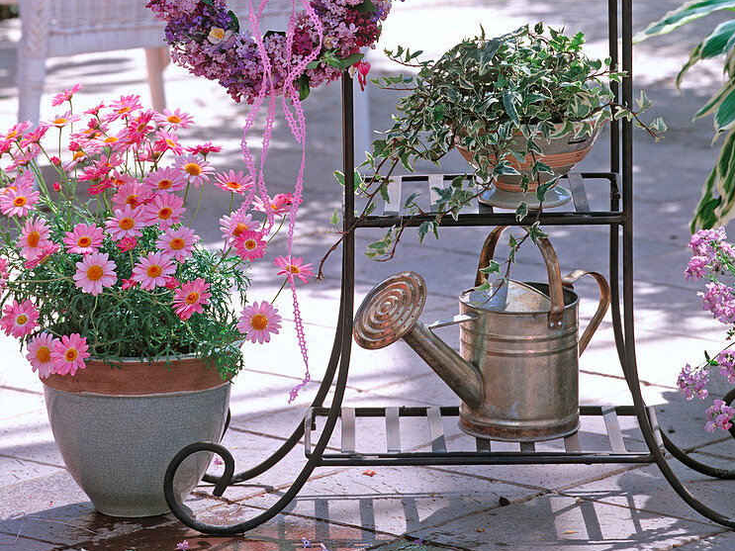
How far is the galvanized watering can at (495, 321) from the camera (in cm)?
332.5
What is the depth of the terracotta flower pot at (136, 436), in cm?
327.1
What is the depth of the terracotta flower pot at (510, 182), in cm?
328.3
